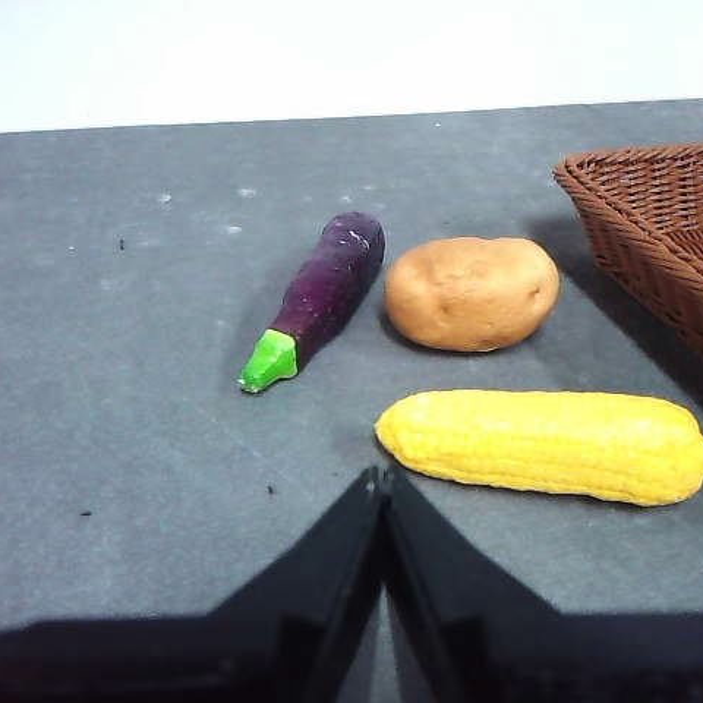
Suppose this picture is shown in a mirrored, selfie-style preview. Does the yellow corn cob appear on the right or left side of the eggplant?
Left.
When adding a border on one side to centre the potato, which side is left without a border, left or right?
Left.
If a robot used the potato's position as its estimate of where the eggplant is, which way would that estimate be off in the image, right or left?
Right.
